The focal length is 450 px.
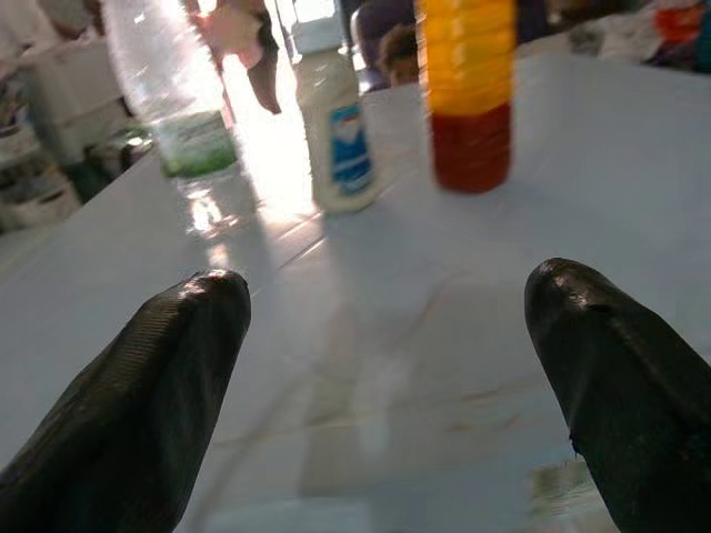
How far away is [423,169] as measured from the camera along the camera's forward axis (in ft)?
1.37

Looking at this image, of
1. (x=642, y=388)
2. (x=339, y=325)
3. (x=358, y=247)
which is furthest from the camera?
(x=358, y=247)

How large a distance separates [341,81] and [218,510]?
0.898ft

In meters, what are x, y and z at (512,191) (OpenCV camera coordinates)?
(0.117, -0.056, 0.342)

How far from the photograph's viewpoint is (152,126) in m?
0.33

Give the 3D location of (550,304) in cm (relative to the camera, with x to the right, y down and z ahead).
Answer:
(3.8, 0.8, 9.0)

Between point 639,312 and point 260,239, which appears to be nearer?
point 639,312

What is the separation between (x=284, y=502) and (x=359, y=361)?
0.07 m

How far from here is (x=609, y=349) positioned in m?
0.07

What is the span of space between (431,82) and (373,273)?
157 millimetres

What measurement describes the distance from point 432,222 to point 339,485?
20.5cm

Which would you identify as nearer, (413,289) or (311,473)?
(311,473)

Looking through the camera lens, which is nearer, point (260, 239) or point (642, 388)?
point (642, 388)

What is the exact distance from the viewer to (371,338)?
0.737ft

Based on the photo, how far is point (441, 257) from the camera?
28.0 centimetres

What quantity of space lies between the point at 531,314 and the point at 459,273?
0.16 metres

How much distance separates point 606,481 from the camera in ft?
0.24

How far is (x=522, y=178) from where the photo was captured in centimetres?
36.1

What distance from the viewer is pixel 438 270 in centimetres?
26.8

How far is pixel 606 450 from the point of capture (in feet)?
0.24

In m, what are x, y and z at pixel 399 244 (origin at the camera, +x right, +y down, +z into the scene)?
(0.027, -0.014, 0.305)

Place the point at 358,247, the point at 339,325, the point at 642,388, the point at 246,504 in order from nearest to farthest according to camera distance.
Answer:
the point at 642,388 → the point at 246,504 → the point at 339,325 → the point at 358,247

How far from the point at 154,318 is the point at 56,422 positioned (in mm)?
19
